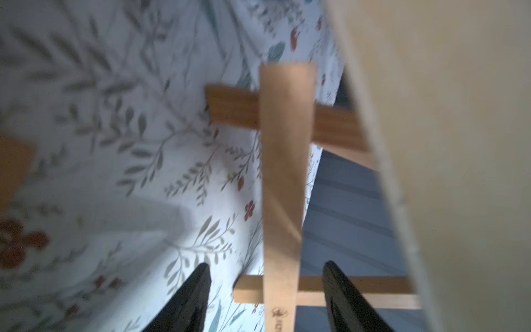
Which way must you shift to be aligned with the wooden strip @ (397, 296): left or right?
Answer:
right
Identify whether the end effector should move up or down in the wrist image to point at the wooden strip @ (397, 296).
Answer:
down
